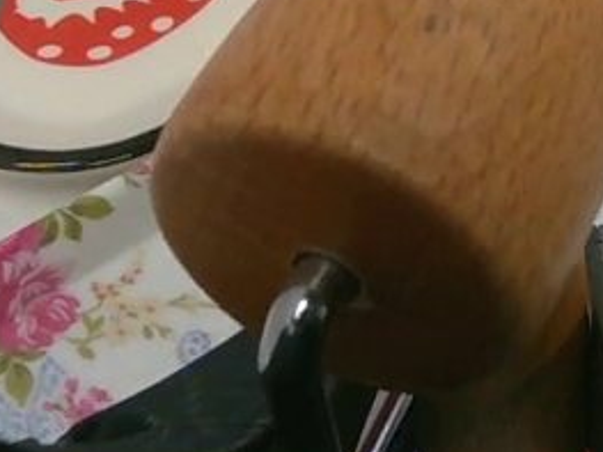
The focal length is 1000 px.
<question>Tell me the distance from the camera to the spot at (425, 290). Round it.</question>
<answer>~3 inches</answer>
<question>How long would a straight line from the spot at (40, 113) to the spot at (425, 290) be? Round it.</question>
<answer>~8 inches</answer>
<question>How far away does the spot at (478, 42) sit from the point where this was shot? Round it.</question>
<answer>~3 inches</answer>
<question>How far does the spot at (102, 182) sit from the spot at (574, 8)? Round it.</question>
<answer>~8 inches</answer>
